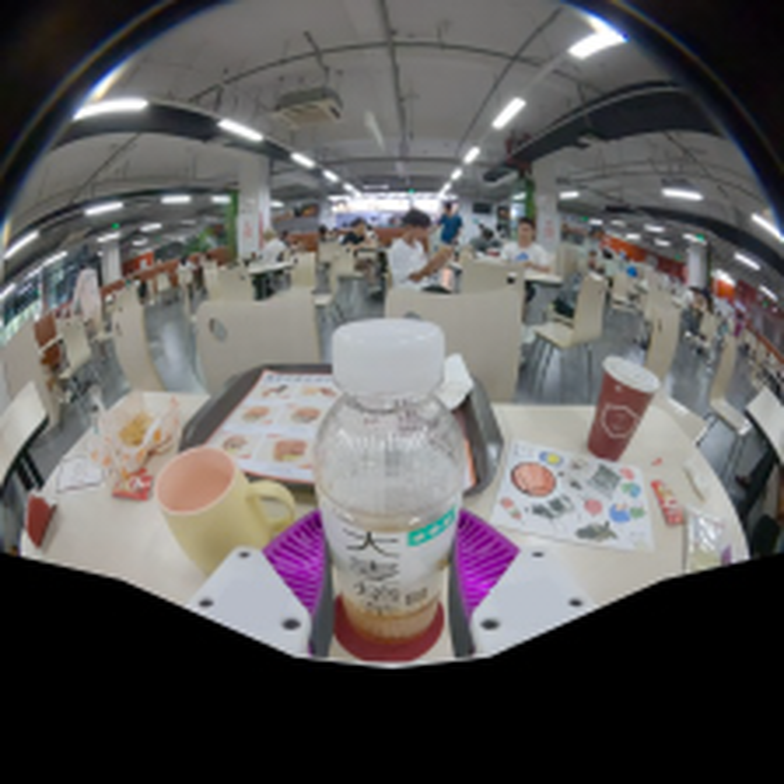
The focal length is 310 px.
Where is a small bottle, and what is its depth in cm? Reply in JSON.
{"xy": [390, 460], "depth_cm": 8.9}
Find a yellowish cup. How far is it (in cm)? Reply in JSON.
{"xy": [236, 512], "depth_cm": 20.5}
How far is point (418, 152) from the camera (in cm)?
526.7
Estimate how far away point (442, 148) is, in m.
4.991
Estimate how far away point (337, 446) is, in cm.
9.3
